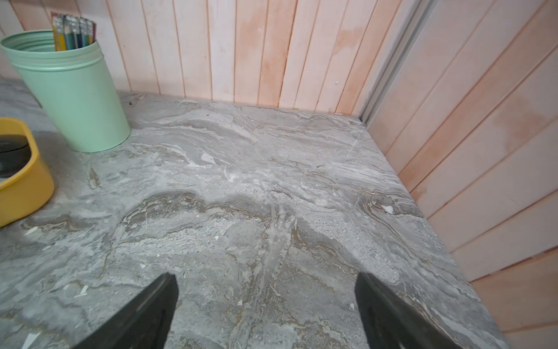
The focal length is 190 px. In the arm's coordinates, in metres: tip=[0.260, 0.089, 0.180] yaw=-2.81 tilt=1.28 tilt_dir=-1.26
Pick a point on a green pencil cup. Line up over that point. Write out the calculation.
Green pencil cup: pixel (66, 78)
Where the gripper would land: (252, 345)
Offset right in the picture ≈ -0.296 m
Offset up in the picture ≈ 0.256 m
Picture right, in the arm's axes = (cos(yaw), sin(yaw)) = (cos(-2.81), sin(-2.81)) = (-0.946, -0.326)
Picture up, in the arm's axes = (-sin(yaw), cos(yaw)) = (0.326, -0.946)
Move = offset right * picture right + offset up * picture up = -0.296 * (-0.946, -0.326) + 0.256 * (0.326, -0.946) = (0.363, -0.146) m
Goal = tip + move = (0.260, 0.089) + (0.363, -0.146) = (0.623, -0.057) m
Distance to move = sqrt(0.363^2 + (-0.146)^2) = 0.391 m
Lined up before moving (within 0.02 m)? 0.391 >= 0.02, so no
